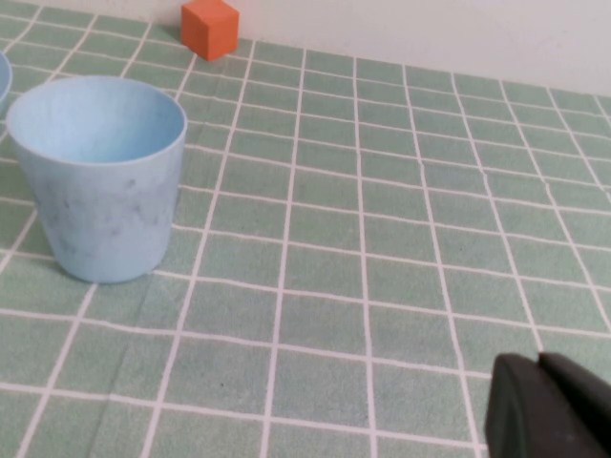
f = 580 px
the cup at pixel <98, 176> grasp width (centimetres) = 7.3
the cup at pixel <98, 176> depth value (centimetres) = 25.8
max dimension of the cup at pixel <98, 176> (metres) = 0.109
